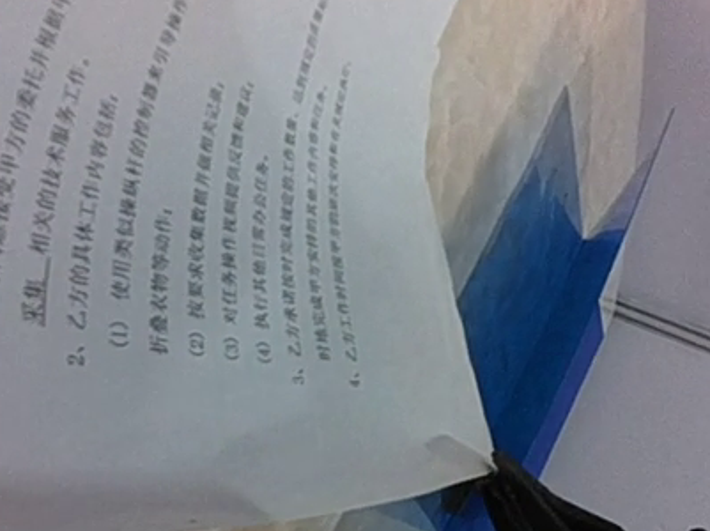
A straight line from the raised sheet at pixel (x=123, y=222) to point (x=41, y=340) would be 0.033 m long.
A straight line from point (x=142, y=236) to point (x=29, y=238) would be 0.030 m long.
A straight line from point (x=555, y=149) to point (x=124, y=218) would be 0.335 m long.
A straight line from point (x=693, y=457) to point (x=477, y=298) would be 0.734 m long.
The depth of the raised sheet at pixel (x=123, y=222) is 0.134 m.
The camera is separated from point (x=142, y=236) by 0.139 m.
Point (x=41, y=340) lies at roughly 0.121 m from the camera.
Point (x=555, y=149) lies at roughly 0.400 m from the camera.
